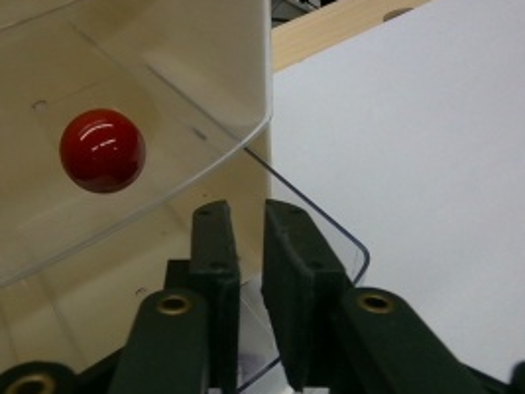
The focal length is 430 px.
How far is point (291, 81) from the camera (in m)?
0.345
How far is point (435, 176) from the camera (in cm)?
26.0
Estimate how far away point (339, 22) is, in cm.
43.9
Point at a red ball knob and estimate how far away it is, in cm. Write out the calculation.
Pixel: (101, 148)
Edges: (59, 150), (144, 150)
Size in the image = 144 - 59 = 85 px
Real size ≈ 1.7 cm
Distance from the camera = focal length × real size / size in the image = 430 × 1.7 / 85 = 8.6 cm
